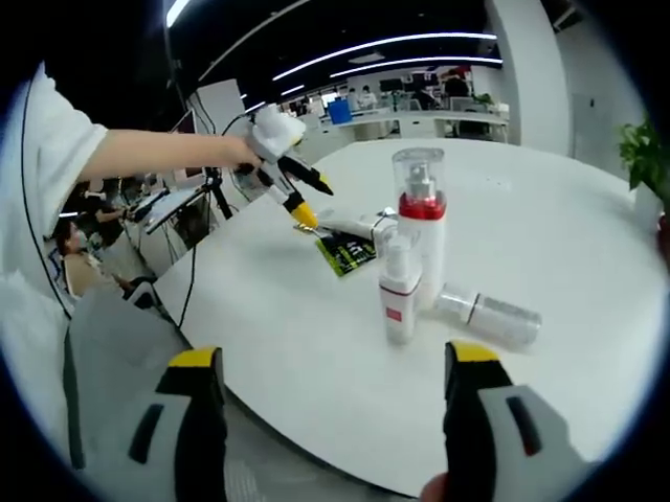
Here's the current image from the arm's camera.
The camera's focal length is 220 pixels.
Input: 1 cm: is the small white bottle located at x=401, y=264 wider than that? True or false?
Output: true
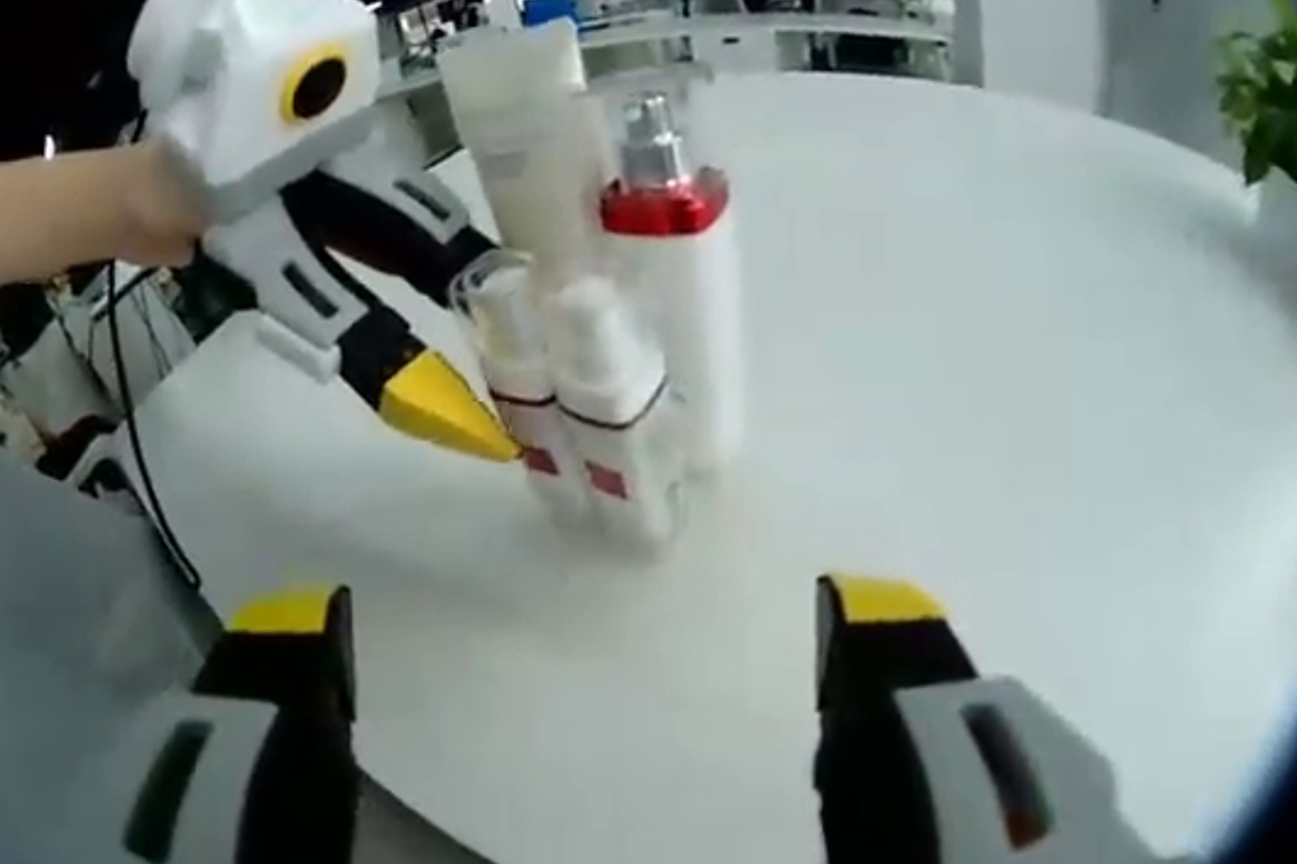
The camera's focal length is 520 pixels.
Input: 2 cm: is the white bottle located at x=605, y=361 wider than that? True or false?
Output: true
